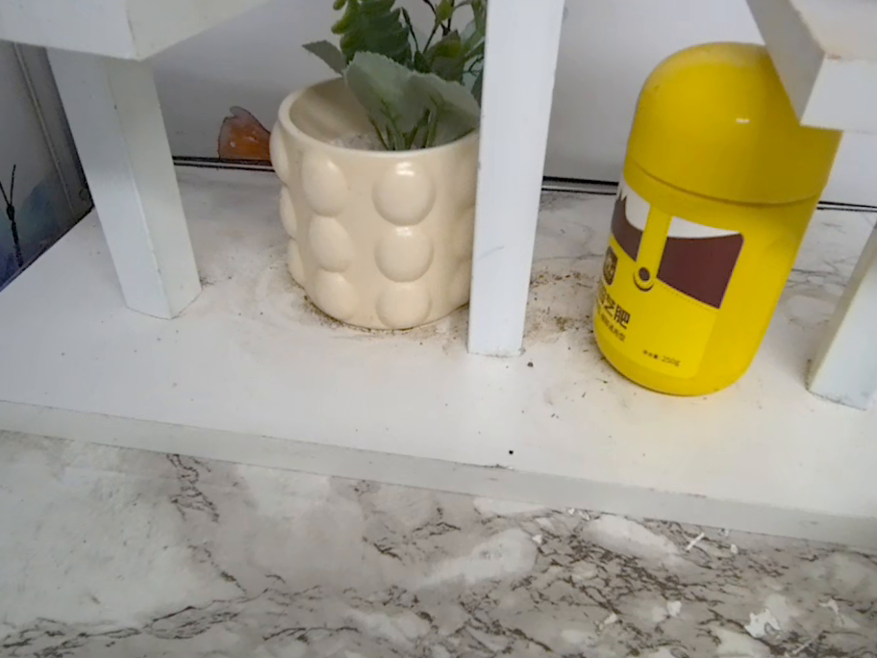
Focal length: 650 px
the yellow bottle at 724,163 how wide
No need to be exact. Around 67 millimeters, I'd say.
